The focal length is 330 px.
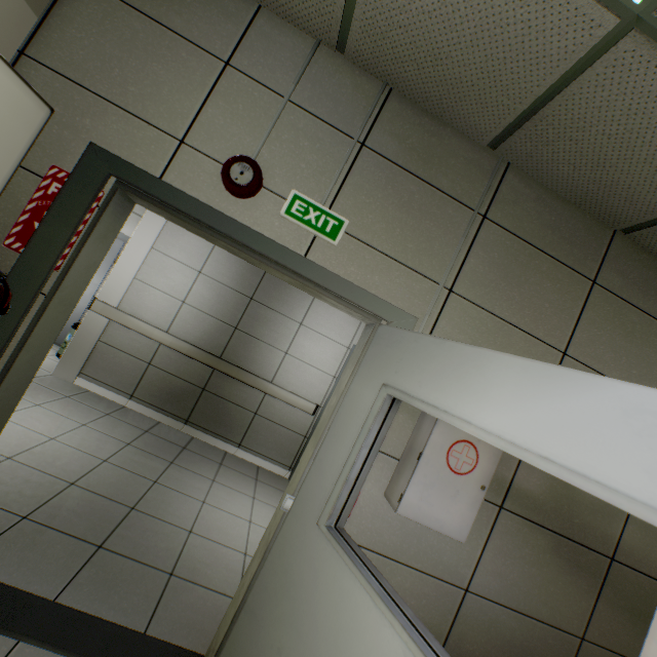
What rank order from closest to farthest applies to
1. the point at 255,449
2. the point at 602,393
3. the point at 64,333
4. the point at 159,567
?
the point at 602,393
the point at 159,567
the point at 255,449
the point at 64,333

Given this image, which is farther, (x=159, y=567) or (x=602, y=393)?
(x=159, y=567)

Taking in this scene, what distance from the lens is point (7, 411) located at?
64.9 inches

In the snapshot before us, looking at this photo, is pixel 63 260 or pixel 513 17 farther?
pixel 63 260

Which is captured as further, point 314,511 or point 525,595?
point 525,595

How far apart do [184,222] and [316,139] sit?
0.83 metres

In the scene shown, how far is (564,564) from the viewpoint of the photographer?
6.32ft

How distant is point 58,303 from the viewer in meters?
1.61

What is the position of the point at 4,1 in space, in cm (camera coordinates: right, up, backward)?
(-141, 142, -143)

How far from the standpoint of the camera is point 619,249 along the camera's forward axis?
2055 millimetres

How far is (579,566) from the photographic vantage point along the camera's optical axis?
6.37ft

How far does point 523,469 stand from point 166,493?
9.77 feet

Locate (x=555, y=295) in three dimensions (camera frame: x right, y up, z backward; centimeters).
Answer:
(137, 20, -198)

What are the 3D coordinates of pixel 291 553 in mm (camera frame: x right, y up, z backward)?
(-168, -1012, -1476)

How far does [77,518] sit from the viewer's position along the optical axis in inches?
90.6

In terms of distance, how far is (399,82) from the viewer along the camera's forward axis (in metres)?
1.80

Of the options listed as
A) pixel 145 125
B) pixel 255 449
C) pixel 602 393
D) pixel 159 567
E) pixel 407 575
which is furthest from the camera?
pixel 255 449

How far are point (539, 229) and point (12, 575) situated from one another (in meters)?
3.52

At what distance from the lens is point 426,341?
1.43m

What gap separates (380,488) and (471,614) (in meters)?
0.90

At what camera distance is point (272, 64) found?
5.76ft

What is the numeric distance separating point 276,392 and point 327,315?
137 cm

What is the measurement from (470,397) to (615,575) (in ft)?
6.29
